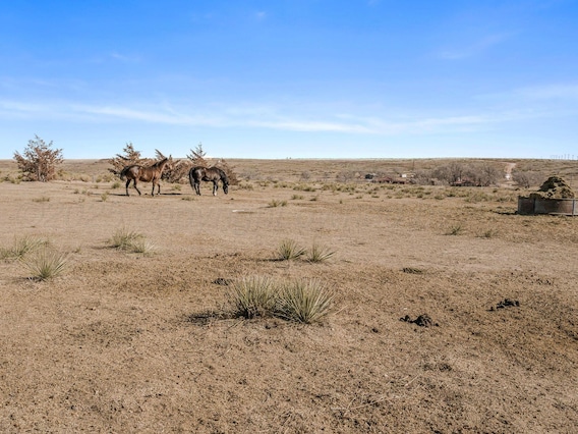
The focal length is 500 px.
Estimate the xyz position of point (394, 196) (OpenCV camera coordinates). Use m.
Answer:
(6.86, -1.36, 32.93)

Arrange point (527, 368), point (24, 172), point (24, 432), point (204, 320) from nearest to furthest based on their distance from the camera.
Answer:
point (24, 432) < point (527, 368) < point (204, 320) < point (24, 172)

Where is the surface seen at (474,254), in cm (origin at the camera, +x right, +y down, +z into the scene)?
(408, 82, 1113)

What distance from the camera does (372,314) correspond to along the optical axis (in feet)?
21.3

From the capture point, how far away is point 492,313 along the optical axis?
21.8 feet

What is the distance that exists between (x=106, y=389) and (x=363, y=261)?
665 centimetres

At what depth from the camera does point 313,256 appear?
966cm

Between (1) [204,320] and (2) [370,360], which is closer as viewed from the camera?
(2) [370,360]

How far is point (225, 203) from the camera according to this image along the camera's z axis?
23.6 metres

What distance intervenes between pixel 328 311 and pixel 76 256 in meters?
5.88

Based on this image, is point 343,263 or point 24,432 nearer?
point 24,432

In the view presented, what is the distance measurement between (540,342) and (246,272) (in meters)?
4.66

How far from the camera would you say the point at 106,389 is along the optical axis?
4.17 meters

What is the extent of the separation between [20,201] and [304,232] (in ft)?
44.1

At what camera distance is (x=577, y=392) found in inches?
174

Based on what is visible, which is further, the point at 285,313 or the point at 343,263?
the point at 343,263

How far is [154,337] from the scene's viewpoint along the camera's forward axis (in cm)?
541

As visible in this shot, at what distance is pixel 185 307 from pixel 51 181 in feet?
103

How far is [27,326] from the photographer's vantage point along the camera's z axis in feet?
18.4

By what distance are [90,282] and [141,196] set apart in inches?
722

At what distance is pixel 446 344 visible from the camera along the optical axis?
5.46 meters

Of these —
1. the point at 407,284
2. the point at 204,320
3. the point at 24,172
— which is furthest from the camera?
the point at 24,172

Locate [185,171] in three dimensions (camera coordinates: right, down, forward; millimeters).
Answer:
(-7875, -3450, 38100)
